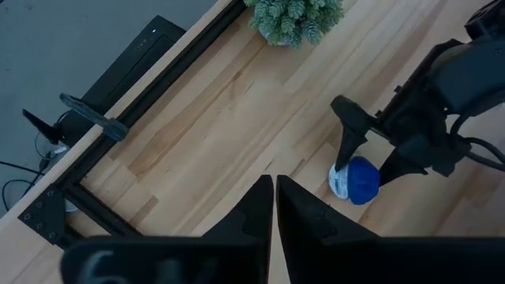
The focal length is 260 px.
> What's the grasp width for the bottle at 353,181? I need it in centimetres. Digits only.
7.4
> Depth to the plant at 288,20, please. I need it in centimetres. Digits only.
33.1
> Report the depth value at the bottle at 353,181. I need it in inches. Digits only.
14.6
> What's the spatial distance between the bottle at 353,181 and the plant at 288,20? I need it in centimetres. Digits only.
24.1
